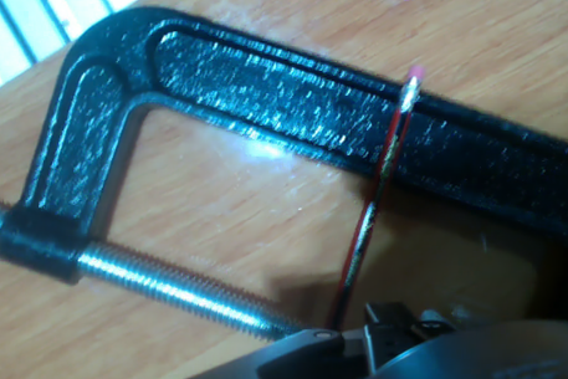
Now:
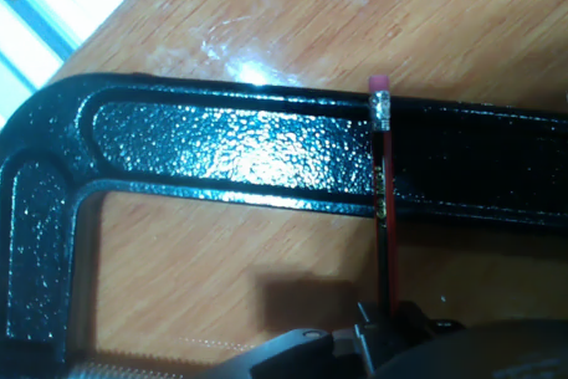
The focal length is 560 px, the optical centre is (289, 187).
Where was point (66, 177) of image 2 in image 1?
[124, 85]
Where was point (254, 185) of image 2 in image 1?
[273, 130]
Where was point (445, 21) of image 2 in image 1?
[454, 35]
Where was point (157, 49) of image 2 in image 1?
[221, 1]
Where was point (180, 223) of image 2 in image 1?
[204, 148]
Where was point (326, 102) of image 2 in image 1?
[345, 75]
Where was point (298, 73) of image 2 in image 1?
[329, 48]
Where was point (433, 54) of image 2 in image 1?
[438, 58]
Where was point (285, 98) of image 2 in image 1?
[315, 64]
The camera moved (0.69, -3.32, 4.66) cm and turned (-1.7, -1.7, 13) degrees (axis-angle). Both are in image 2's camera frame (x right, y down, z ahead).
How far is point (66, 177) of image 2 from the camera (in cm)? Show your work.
In image 1: (124, 85)
Lens distortion: small
Corrected for the turn = (124, 85) rotated by (1.7, 1.7, -13) degrees = (121, 107)
Parallax in y = 107 - 177 = -70 px
Pixels from centre = 107 - 187 = -80 px
Depth = (focal length * move down - pixels from centre * move ahead) / parallax = (560 * (-3.32) - (-80) * 4.66) / (-70) = (-1859.2 - (-372.8)) / (-70) = -1486.4 / (-70) = 21.2 cm
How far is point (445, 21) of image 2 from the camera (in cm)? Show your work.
In image 1: (454, 35)
Lens distortion: small
Corrected for the turn = (454, 35) rotated by (1.7, 1.7, -13) degrees = (433, -20)
Parallax in y = -20 - 21 = -41 px
Pixels from centre = -20 - 187 = -207 px
Depth = (focal length * move down - pixels from centre * move ahead) / parallax = (560 * (-3.32) - (-207) * 4.66) / (-41) = (-1859.2 - (-964.62)) / (-41) = -894.58 / (-41) = 21.8 cm
